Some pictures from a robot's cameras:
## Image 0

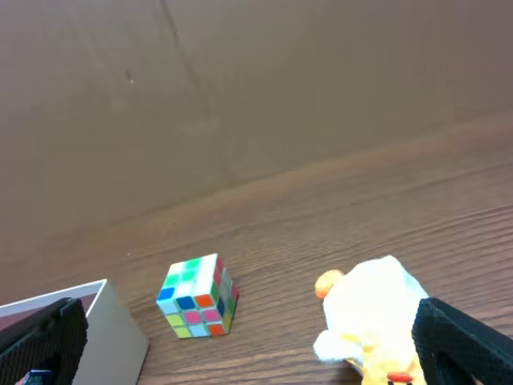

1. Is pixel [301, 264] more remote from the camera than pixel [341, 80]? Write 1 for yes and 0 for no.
0
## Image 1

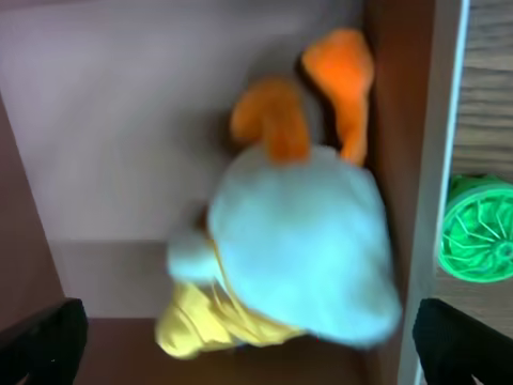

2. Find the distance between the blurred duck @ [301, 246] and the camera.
5.0 inches
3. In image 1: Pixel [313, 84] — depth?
6.7 inches
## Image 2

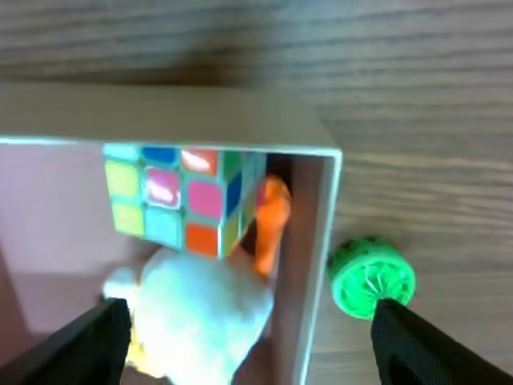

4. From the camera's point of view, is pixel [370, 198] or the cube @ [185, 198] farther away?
pixel [370, 198]
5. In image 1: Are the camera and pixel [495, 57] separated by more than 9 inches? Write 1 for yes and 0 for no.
0
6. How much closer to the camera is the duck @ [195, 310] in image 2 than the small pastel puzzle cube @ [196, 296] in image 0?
5.6 inches
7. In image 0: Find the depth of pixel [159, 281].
18.0 inches
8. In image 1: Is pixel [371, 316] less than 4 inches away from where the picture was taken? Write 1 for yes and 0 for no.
0
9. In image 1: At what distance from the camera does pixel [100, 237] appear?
8.2 inches
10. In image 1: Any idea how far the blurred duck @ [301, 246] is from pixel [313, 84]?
3.4 inches
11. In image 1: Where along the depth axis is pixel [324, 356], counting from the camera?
7.9 inches
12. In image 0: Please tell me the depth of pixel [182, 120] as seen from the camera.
23.3 inches
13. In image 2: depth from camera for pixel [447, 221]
9.1 inches
